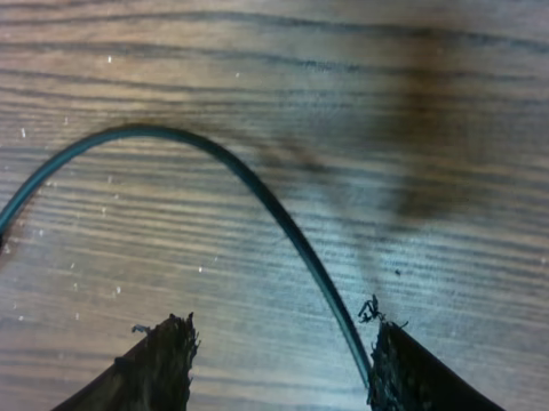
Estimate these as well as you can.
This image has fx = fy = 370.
Camera distance of point (x=286, y=295) in cm?
Answer: 13.4 cm.
Is it the case that point (x=501, y=87) is closer to the camera than point (x=343, y=317)?
Answer: Yes.
Depth of point (x=187, y=155) from the viewer in cm?
Answer: 12.0 cm.
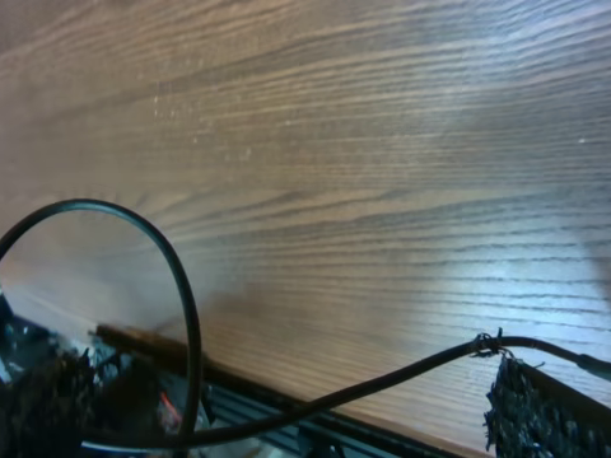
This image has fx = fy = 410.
Camera distance of point (x=60, y=322) in cm?
Answer: 69.6 cm.
Is it the case that point (x=591, y=298) is closer to the camera than point (x=89, y=106)?
Answer: Yes.
Depth of point (x=569, y=190) from the viewer in cm?
Answer: 19.2 cm.
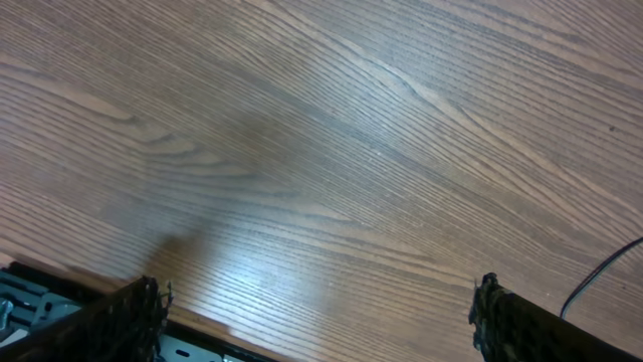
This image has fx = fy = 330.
Camera distance of point (x=433, y=148) in cm?
Answer: 35.6 cm.
Is it the case that point (x=75, y=251) is closer to the camera than point (x=100, y=308)?
Answer: No.
Depth of point (x=220, y=323) from the viewer in cm?
Answer: 38.9 cm.
